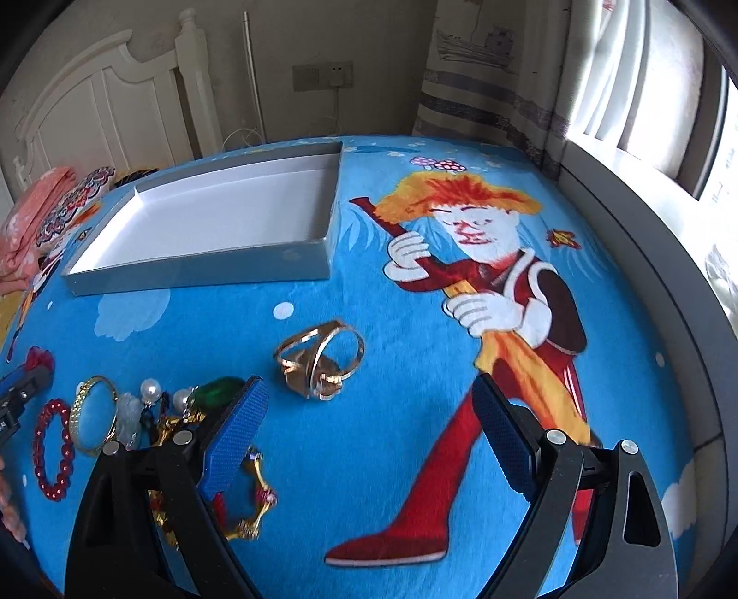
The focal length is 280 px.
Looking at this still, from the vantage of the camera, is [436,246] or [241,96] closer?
[436,246]

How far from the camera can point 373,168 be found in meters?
0.280

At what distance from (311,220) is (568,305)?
20.4cm

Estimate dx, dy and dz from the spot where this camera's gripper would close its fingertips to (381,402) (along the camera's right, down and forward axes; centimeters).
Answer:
(0.4, 1.0, 0.1)

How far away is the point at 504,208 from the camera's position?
0.773ft

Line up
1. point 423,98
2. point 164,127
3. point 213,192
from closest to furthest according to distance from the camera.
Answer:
point 213,192, point 423,98, point 164,127

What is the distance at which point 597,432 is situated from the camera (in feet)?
0.354

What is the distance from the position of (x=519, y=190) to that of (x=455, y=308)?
0.194 m

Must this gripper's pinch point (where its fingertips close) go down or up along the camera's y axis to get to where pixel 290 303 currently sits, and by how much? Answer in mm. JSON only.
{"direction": "up", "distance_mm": 37}

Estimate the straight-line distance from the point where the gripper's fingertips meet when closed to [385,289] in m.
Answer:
0.064

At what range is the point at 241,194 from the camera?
0.837 ft

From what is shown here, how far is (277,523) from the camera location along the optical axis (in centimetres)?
9.2

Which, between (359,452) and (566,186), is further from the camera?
(566,186)

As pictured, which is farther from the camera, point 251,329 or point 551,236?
point 551,236

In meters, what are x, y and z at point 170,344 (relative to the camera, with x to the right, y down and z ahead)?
(-0.128, 0.026, 0.149)

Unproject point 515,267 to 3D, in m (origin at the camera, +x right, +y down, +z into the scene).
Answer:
(0.105, -0.027, 0.186)

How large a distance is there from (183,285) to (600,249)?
362 millimetres

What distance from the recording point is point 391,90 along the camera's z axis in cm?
66.1

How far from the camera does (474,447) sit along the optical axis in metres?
0.114

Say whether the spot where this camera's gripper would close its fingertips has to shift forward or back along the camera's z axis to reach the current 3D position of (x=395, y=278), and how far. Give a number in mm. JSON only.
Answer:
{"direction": "forward", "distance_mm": 50}

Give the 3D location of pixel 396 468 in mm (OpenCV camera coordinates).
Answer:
(12, 72, 110)

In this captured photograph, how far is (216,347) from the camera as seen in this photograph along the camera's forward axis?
5.84 inches

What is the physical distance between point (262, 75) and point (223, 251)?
0.819 m

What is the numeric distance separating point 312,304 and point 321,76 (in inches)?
31.81

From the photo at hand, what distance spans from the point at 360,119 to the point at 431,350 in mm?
830

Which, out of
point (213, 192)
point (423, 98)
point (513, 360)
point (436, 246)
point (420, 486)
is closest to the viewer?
point (420, 486)

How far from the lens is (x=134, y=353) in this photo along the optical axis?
0.143 meters
